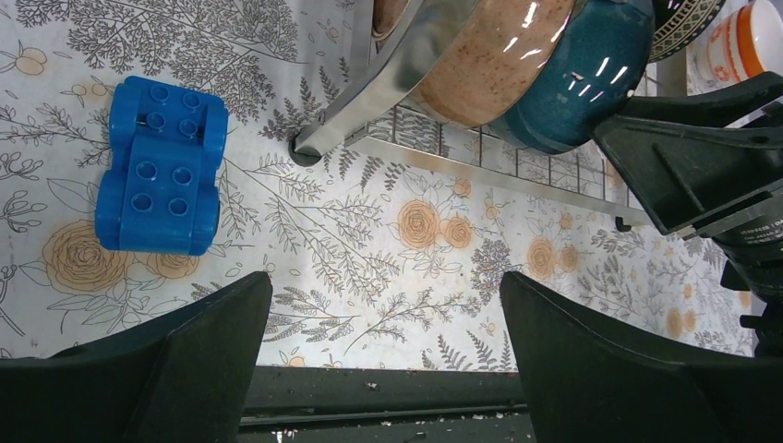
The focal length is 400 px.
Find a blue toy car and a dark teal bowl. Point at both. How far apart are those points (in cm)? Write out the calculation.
Blue toy car: pixel (159, 202), depth ≈ 19.8 cm
Dark teal bowl: pixel (580, 91), depth ≈ 22.5 cm
Gap in the image plane ≈ 23.4 cm
Depth gap = 22.5 − 19.8 = 2.7 cm
Total distance = √(gap in the image plane² + depth gap²) = √(23.4² + 2.7²) = 23.6 cm
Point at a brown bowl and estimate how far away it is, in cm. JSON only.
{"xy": [485, 71], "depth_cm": 19.3}
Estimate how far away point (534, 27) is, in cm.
17.9
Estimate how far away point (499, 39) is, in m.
0.182
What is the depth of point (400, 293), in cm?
30.7
